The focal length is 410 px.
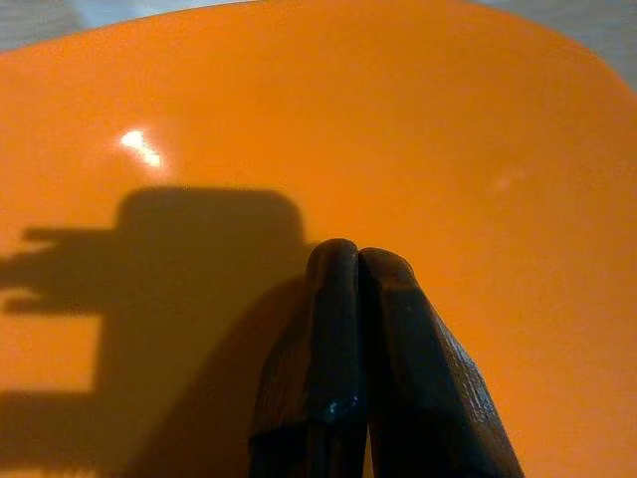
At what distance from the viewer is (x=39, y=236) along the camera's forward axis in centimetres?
10.3

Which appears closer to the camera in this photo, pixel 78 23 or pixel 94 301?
pixel 94 301

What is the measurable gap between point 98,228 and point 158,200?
0.017 m

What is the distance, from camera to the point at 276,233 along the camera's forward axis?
11.2cm

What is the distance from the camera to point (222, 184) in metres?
0.115

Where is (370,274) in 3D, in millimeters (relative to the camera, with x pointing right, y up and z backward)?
(10, -8, -82)

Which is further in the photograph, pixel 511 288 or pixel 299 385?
pixel 511 288

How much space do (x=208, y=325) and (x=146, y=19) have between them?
0.094 meters

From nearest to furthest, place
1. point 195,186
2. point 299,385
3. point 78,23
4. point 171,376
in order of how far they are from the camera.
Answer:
point 299,385 → point 171,376 → point 195,186 → point 78,23

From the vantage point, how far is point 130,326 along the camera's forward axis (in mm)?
97

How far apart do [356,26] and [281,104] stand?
3.6 centimetres

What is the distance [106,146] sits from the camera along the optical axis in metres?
0.114

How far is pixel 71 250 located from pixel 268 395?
0.073 metres

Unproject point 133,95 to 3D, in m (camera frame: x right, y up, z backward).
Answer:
(-0.055, 0.041, -0.117)

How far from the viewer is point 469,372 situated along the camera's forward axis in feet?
0.210

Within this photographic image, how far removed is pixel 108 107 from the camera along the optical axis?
11.5 cm

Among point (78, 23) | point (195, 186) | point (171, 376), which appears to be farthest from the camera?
point (78, 23)

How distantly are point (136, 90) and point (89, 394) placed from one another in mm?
83

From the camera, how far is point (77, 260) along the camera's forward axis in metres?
0.102

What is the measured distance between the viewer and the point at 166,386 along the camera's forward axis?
0.303 ft

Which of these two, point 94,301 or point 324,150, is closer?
point 94,301

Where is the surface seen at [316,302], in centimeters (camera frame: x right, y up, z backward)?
(-0.1, -1.1, -7.1)
